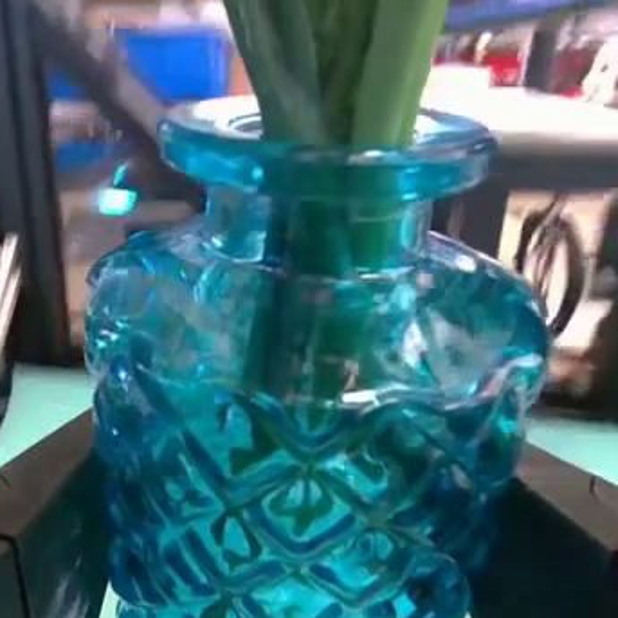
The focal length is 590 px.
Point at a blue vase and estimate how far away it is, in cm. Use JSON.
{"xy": [316, 343], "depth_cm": 6.5}
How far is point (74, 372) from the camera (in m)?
0.34
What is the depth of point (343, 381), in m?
0.06
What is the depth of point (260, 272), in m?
0.07
